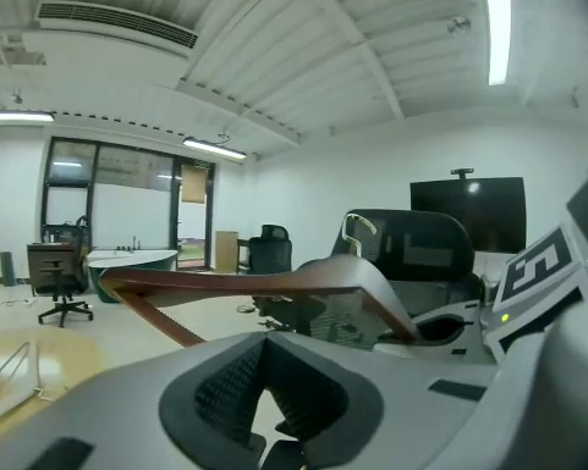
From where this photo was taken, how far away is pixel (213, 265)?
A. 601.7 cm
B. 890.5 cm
A.

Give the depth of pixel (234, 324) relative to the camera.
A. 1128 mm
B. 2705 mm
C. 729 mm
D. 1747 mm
B.

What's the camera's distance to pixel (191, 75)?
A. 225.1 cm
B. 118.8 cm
A.

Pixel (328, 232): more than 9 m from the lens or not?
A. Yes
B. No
B.

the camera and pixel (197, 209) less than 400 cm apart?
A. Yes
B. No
B.

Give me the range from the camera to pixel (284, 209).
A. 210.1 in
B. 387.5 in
A.

